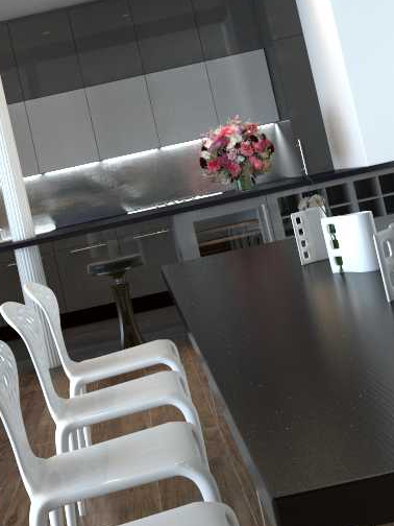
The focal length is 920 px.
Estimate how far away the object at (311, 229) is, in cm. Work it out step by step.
Edge pixels: (305, 197), (317, 261)
Real size: about 23.4 cm
Size in the image = sqrt((317 - 305)^2 + (261 - 197)^2) = 65 px
Depth = focal length * real size / size in the image = 920 * 23.4 / 65 = 331.2 cm
